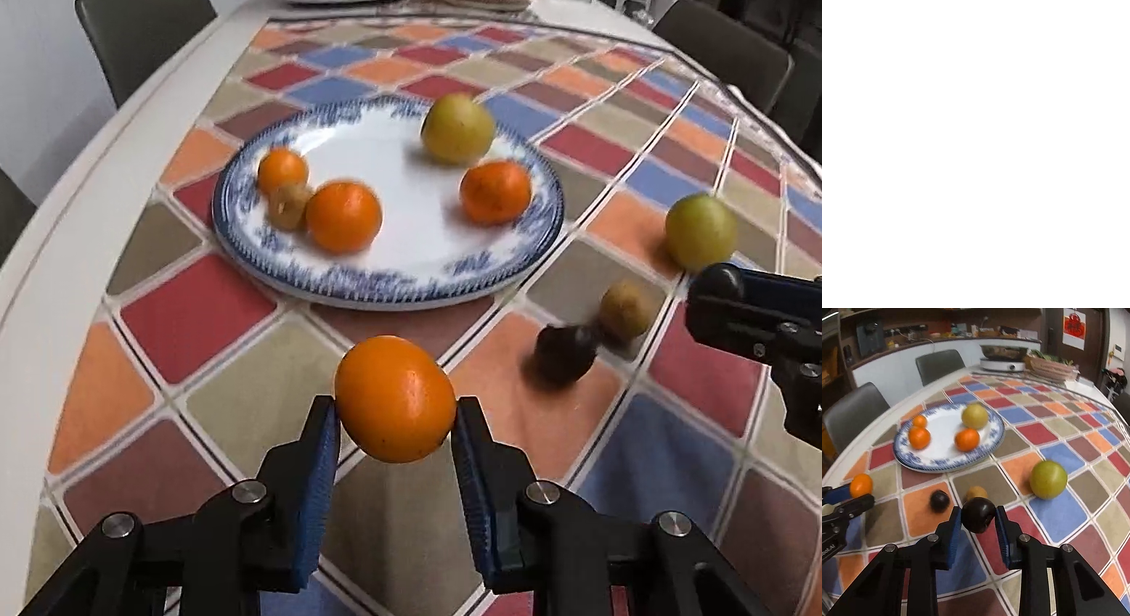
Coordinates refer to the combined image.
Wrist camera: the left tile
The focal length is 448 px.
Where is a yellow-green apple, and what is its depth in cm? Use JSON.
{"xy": [457, 127], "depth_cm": 26.9}
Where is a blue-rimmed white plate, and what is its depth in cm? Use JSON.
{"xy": [473, 267], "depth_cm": 22.2}
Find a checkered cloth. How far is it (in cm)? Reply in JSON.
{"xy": [226, 312], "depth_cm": 21.5}
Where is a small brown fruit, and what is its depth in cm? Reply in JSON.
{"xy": [286, 203], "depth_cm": 23.6}
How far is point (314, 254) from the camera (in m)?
0.231
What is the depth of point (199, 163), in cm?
30.6
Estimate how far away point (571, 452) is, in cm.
16.9
